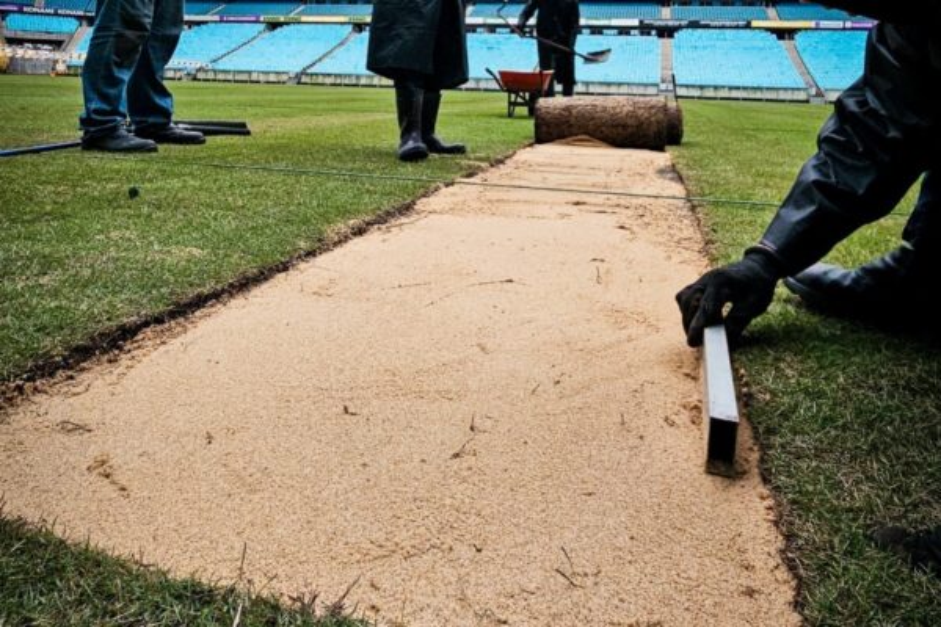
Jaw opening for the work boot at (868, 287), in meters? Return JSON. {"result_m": 0.10}
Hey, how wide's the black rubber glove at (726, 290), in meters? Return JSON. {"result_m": 0.11}
